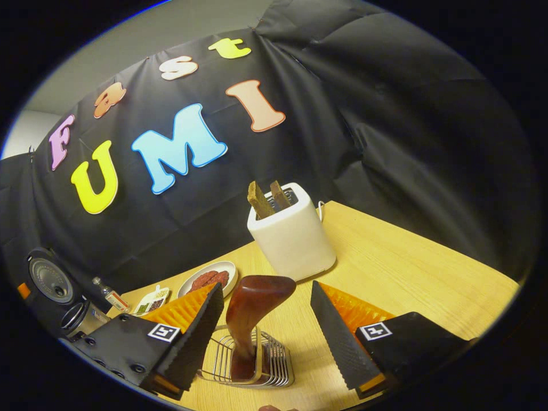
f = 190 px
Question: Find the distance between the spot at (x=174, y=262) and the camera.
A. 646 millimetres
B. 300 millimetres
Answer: A

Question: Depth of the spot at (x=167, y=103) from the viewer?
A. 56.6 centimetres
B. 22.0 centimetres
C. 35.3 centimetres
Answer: A

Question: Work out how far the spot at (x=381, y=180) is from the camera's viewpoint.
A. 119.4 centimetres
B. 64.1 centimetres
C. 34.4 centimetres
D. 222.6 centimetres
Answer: B

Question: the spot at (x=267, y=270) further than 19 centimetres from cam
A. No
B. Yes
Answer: B

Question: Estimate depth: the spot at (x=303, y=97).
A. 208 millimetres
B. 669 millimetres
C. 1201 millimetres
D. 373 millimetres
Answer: B

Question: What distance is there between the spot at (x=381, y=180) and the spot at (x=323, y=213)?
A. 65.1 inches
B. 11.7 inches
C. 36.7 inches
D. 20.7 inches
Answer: B

